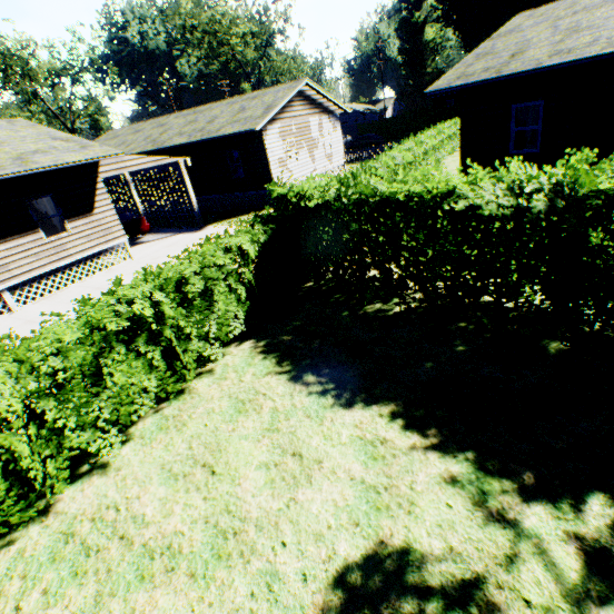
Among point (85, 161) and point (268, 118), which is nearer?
point (85, 161)

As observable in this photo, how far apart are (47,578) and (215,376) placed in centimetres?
370

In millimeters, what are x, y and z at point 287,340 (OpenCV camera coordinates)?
(-420, 757, 8102)

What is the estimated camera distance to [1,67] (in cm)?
4377

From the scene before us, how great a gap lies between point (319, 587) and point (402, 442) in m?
2.06

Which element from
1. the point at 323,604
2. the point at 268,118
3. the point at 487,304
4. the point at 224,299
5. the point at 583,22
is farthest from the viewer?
the point at 268,118

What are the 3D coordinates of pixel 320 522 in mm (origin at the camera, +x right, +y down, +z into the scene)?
(178, 2585, 4318)

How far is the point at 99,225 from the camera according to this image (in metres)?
15.8

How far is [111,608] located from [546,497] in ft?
16.3

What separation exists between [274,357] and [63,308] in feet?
31.4

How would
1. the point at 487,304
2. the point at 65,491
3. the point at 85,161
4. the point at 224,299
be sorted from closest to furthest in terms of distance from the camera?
the point at 65,491 < the point at 487,304 < the point at 224,299 < the point at 85,161

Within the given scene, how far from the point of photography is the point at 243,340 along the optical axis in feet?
27.9

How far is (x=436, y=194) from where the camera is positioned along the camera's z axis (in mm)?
6293

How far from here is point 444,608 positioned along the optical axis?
3328 mm

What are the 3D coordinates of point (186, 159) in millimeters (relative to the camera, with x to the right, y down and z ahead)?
(-6379, -7880, 19245)

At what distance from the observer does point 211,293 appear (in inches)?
300

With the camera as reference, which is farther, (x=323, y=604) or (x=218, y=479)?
(x=218, y=479)

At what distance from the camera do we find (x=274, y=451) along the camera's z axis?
5.42 meters

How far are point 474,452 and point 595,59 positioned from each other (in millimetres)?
10746

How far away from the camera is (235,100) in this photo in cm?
2485

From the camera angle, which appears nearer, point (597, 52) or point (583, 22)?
point (597, 52)

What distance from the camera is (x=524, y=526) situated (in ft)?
12.3

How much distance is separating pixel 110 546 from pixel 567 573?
16.9 ft
